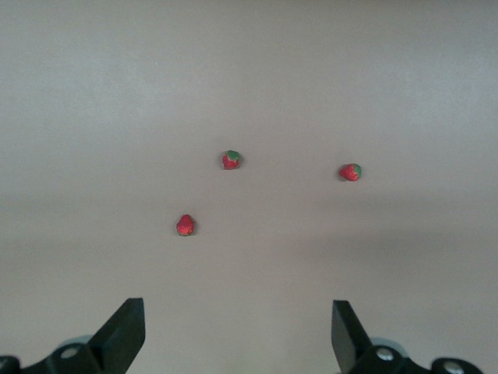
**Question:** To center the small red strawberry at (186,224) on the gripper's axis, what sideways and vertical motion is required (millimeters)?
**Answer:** left: 125 mm; down: 51 mm

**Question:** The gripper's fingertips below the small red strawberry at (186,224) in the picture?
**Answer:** yes

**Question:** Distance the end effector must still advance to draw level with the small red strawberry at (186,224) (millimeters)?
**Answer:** 421 mm

